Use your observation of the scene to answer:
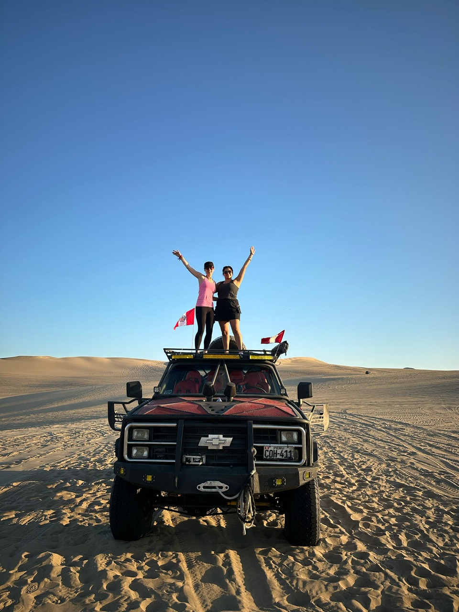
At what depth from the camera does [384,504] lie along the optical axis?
5.90 meters

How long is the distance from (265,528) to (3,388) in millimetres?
42075

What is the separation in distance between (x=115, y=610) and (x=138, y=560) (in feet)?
2.89

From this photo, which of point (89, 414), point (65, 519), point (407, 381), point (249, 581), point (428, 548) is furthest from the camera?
point (407, 381)

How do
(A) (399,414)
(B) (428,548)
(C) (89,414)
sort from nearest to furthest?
(B) (428,548) < (A) (399,414) < (C) (89,414)

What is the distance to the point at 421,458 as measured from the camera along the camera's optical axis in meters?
9.05

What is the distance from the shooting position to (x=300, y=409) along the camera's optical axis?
18.0 ft

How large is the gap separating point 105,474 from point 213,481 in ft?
14.8

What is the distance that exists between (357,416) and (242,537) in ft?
45.5

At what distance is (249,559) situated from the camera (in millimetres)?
4121

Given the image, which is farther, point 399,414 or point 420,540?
point 399,414

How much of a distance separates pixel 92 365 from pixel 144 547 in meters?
69.9

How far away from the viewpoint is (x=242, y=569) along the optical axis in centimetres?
392

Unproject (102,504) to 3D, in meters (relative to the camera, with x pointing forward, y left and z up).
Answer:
(5.82, 1.73, -2.70)

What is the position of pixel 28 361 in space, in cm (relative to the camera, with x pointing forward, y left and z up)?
(7075, 3311, -920)

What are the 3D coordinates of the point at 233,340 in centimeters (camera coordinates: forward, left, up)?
(884, -8, -71)

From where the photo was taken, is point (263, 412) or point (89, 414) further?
point (89, 414)

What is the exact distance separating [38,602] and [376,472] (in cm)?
617

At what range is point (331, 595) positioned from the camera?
3461 mm

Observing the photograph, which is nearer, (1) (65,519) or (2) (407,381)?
(1) (65,519)

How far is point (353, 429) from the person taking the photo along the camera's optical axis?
13703 mm

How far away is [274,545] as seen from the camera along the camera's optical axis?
14.6 feet

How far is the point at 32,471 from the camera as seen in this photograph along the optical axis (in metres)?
8.05
